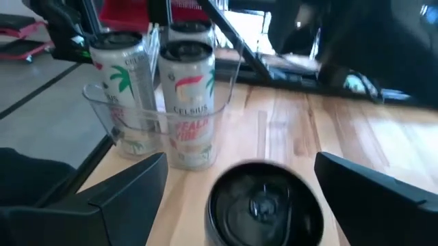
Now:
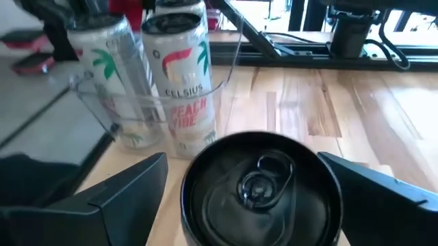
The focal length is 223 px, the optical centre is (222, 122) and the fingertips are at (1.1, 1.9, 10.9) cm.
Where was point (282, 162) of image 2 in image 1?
[281, 188]
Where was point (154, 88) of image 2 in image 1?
[162, 104]
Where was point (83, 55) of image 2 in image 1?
[102, 69]
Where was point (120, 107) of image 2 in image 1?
[127, 117]
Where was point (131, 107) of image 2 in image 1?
[138, 118]
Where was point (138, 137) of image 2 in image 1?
[139, 145]
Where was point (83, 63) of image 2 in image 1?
[100, 75]
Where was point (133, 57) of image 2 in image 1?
[145, 73]
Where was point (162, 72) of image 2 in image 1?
[174, 92]
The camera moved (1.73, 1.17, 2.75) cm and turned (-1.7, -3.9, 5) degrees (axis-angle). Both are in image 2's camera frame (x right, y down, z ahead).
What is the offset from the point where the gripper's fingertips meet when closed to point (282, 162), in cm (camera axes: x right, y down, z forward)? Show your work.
In image 1: (281, 188)
Lens distortion: small
With the camera's turn undone = (281, 188) rotated by (1.7, 3.9, -5) degrees = (302, 176)
Disparity in x = 302 - 282 = 20 px
Pixels from centre = 302 - 222 = 80 px
Depth = (focal length * move right - pixels from centre * move ahead) / disparity = (223 * 1.73 - 80 * 2.75) / 20 = (385.79 - 220) / 20 = 165.79 / 20 = 8.3 cm
Right of the camera = (x - centre x) * depth / focal length = (282 - 222) * 8.3 / 223 = 2.2 cm
Down from the camera = (y - centre y) * depth / focal length = (162 - 122) * 8.3 / 223 = 1.5 cm
Offset = (right, down, depth) - fingertips = (2.2, 1.5, 8.3) - (1.1, 1.9, 10.9) = (1.1, -0.4, -2.6) cm
Would closing now pinch that exact spot? maybe
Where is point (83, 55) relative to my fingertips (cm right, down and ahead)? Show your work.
In image 1: (102, 69)
Lens distortion: small
With the camera's turn undone = (102, 69) rotated by (1.7, 3.9, -5) degrees = (116, 74)
Disparity in x = 116 - 83 = 33 px
Pixels from centre = 116 - 222 = -106 px
Depth = (focal length * move right - pixels from centre * move ahead) / disparity = (223 * 1.73 - (-106) * 2.75) / 33 = (385.79 - (-291.5)) / 33 = 677.29 / 33 = 20.5 cm
Right of the camera ~ -13.0 cm
Down from the camera ~ -6.3 cm
Offset = (right, down, depth) - fingertips = (-13.0, -6.3, 20.5) - (1.1, 1.9, 10.9) = (-14.1, -8.2, 9.6) cm
Would closing now pinch that exact spot? no
